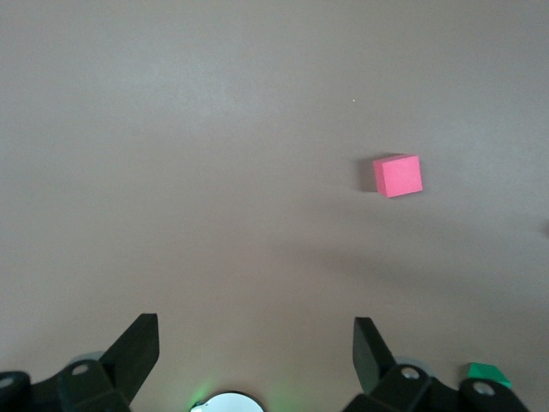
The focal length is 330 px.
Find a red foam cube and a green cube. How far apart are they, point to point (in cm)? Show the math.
Red foam cube: at (397, 172), depth ≈ 54.6 cm
Green cube: at (481, 371), depth ≈ 65.5 cm
Difference across the image ≈ 43.6 cm
Depth difference = 65.5 − 54.6 = 10.9 cm
Distance = √(difference across the image² + depth difference²) = √(43.6² + 10.9²) = 44.9 cm
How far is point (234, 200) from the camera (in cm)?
62.6
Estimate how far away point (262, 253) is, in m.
0.65
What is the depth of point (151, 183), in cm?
62.6
